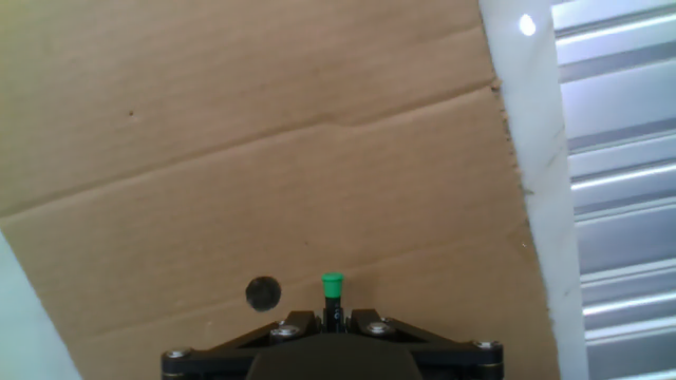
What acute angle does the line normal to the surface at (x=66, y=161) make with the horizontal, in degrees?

About 89°

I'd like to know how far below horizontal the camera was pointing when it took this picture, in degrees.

About 73°

